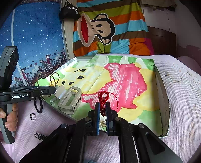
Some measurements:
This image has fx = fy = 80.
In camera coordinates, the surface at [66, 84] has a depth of 0.237 metres.
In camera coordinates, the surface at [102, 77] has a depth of 0.247 metres.
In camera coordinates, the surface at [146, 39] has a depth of 0.927 metres.
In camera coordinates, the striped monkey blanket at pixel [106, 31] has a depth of 1.093 metres.
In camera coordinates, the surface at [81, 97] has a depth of 0.184 metres.
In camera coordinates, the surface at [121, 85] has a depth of 0.209 metres.
